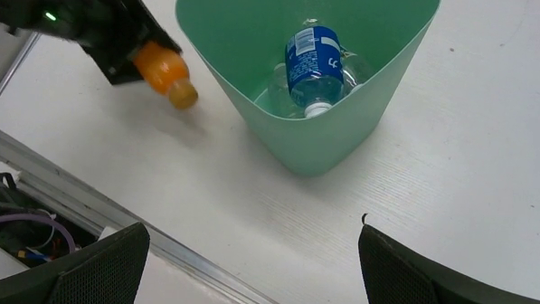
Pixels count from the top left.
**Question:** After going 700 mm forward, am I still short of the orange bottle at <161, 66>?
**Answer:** no

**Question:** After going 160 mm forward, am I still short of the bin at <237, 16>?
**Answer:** yes

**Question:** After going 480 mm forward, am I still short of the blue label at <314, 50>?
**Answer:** no

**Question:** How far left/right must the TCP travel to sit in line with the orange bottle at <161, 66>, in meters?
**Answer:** left 0.138

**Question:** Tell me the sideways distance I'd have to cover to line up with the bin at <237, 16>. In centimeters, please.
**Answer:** left 3.2

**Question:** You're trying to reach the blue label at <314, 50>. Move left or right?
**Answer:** right

